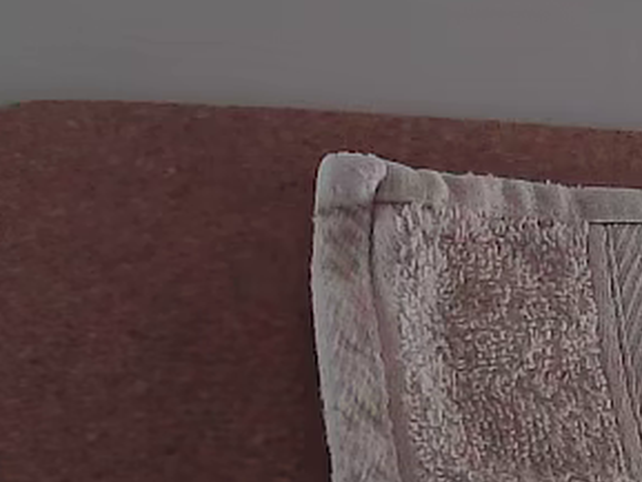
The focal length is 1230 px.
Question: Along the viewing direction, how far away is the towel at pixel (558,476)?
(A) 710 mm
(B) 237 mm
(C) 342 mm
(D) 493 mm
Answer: (B) 237 mm

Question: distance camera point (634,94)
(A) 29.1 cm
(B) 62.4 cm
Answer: (A) 29.1 cm

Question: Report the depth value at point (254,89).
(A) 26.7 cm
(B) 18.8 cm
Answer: (A) 26.7 cm

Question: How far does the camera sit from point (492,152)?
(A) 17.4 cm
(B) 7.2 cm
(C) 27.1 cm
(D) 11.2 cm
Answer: (C) 27.1 cm

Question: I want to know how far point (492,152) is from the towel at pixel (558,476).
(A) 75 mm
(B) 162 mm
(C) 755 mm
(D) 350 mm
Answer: (A) 75 mm

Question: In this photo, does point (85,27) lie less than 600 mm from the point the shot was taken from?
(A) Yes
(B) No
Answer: (A) Yes

